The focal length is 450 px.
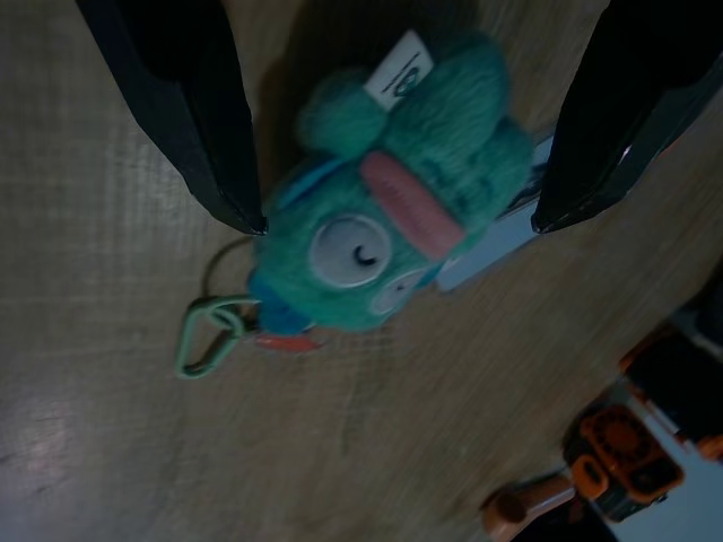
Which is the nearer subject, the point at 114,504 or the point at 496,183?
the point at 496,183

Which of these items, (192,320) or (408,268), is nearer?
(408,268)

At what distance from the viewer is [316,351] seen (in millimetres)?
228

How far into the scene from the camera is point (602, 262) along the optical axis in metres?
0.28

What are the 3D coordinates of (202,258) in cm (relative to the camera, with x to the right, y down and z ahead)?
(-5.8, -0.8, 16.3)

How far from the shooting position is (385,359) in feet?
0.85

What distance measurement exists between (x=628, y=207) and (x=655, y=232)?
4.7 centimetres

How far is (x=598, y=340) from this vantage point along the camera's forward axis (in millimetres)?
355

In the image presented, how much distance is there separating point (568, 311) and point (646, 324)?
4.62 inches

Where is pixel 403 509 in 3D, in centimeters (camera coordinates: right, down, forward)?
(4.2, 23.5, 45.5)

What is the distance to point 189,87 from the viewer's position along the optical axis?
0.07 meters

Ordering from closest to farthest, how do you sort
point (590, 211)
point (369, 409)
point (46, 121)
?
point (590, 211) → point (46, 121) → point (369, 409)

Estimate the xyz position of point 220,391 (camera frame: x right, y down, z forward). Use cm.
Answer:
(-6.9, 5.5, 21.9)

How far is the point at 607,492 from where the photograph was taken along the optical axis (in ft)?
1.41

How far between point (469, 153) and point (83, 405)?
0.606ft

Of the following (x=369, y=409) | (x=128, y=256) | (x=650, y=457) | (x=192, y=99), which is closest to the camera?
(x=192, y=99)

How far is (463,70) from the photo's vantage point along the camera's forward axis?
0.11m

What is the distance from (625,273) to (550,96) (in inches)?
6.84

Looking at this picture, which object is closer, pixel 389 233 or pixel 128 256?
pixel 389 233

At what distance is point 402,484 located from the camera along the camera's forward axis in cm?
40.7

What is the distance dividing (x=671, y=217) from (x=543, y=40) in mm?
177

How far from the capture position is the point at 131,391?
0.19 metres
